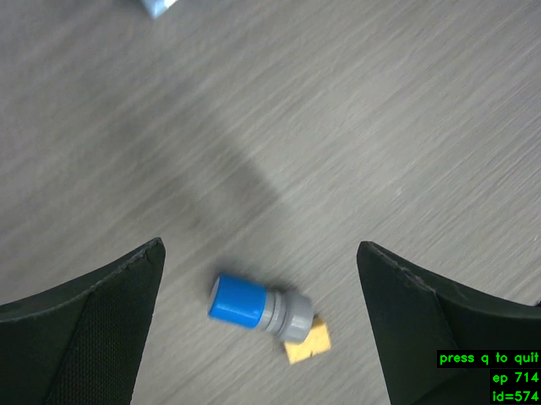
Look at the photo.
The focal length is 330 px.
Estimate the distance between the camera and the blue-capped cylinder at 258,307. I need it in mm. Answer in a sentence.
The estimated depth of the blue-capped cylinder at 258,307 from the camera is 205 mm.
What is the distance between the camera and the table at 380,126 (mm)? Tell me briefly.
The scene depth at the table at 380,126 is 231 mm.
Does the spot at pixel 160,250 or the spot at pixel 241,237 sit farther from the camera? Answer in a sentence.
Ranking the spot at pixel 160,250 and the spot at pixel 241,237 by depth, the farther comes out as the spot at pixel 241,237.
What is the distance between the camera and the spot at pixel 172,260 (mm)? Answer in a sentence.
Relative to the camera, the spot at pixel 172,260 sits at a depth of 215 mm.
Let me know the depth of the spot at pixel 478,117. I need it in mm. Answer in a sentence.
Looking through the camera, the spot at pixel 478,117 is about 247 mm away.
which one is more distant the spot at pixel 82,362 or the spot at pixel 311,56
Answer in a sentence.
Of the pair the spot at pixel 82,362 and the spot at pixel 311,56, the one farther out is the spot at pixel 311,56.
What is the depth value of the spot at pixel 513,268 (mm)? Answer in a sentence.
The z-distance from the camera to the spot at pixel 513,268 is 282 mm.
